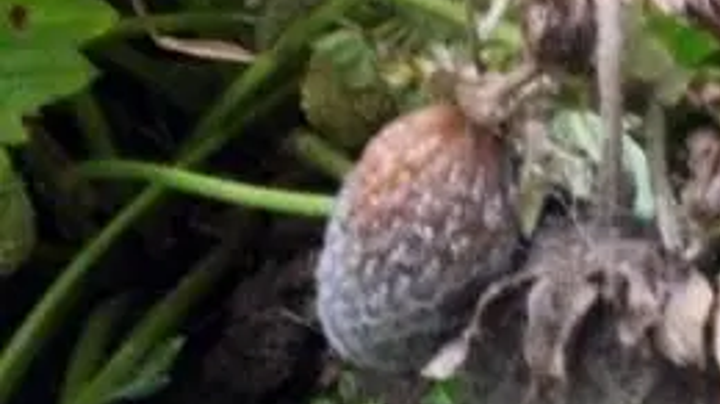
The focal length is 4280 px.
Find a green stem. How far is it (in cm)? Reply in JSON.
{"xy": [211, 186], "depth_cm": 47.9}
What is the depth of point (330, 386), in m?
0.51
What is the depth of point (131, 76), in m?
0.51
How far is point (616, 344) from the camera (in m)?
0.39
